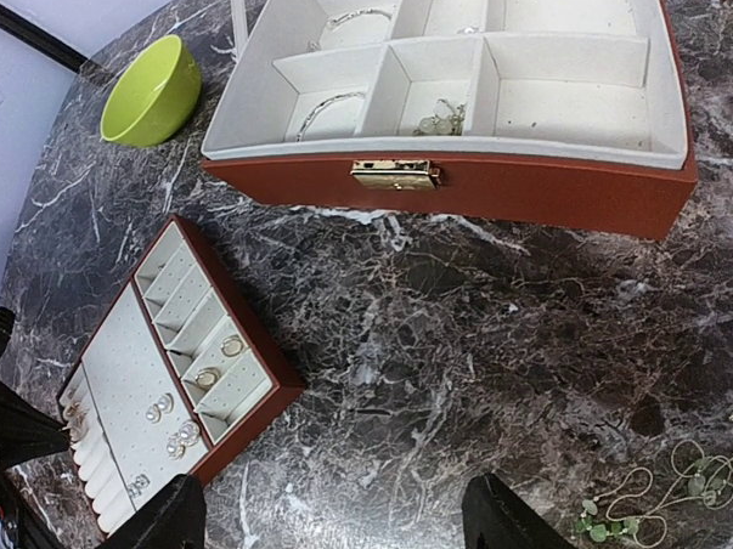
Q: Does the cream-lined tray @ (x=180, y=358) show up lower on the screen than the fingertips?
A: no
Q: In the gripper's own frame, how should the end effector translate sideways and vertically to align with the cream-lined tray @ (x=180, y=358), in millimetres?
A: left 94, down 57
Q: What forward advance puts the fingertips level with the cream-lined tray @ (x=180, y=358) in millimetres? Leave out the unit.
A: 137
